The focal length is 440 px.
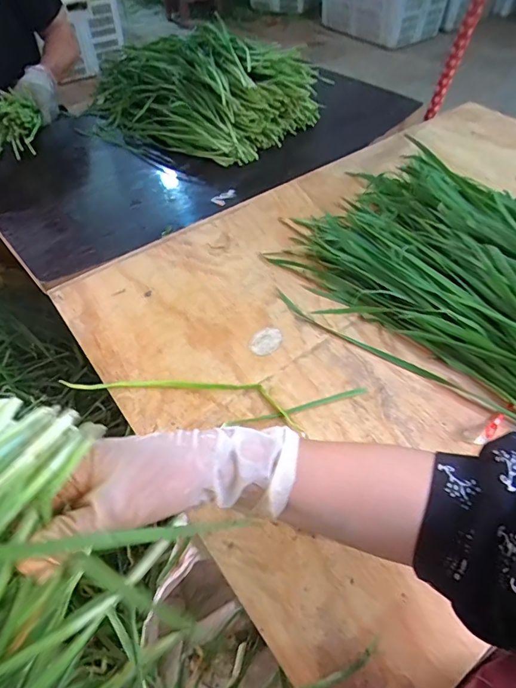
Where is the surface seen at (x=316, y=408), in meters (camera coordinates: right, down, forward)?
(0.064, 0.071, 0.484)

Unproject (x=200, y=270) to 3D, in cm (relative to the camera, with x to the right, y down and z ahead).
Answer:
(-8.0, -10.4, 62.6)

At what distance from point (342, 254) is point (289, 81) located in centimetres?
46.0

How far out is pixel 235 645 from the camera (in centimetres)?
41.3

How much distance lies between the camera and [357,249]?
2.008 feet

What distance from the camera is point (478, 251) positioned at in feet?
1.80

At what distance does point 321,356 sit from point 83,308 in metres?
0.32

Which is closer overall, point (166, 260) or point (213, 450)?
point (213, 450)

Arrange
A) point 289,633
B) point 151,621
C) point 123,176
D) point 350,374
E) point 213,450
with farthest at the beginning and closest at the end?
1. point 123,176
2. point 350,374
3. point 151,621
4. point 289,633
5. point 213,450

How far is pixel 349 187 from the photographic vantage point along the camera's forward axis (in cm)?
74.8

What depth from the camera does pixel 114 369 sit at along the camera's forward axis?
528mm

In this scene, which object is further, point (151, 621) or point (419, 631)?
point (151, 621)

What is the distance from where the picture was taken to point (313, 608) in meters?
0.37

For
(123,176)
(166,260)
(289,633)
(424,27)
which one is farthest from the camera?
(424,27)

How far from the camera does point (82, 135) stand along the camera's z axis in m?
1.00

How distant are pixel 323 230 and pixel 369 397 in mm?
282

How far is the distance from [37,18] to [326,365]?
4.198ft

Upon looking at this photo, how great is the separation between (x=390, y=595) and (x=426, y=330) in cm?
28.5

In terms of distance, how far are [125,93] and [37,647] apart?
109.5cm

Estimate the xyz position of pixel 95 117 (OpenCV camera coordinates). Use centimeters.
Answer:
(-37.0, -51.7, 101.3)

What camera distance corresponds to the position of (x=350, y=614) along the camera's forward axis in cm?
36.4

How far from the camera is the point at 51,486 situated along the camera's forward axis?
233 millimetres
